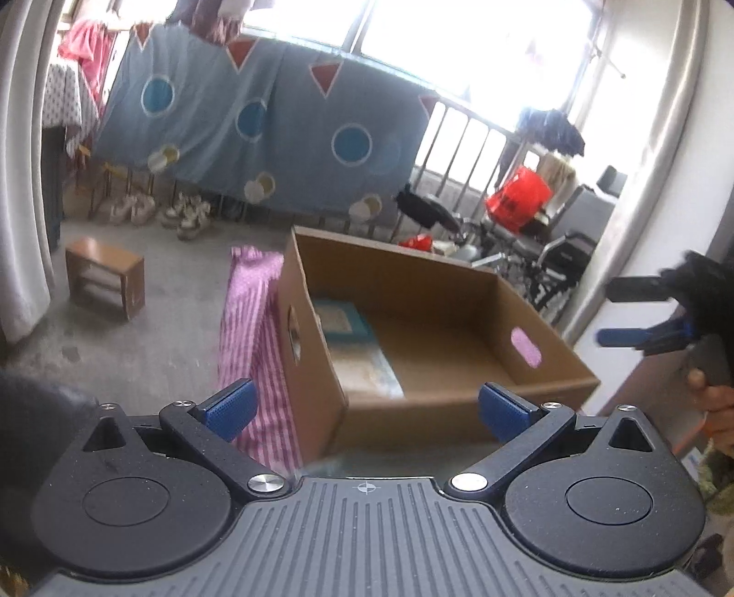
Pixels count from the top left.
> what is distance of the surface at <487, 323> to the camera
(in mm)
594 mm
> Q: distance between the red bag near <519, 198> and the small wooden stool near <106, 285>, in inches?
67.7 in
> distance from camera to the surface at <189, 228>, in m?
1.457 m
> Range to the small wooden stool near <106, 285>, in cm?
92.0 cm
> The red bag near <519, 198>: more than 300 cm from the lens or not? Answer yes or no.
no
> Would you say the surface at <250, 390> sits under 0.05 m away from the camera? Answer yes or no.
no
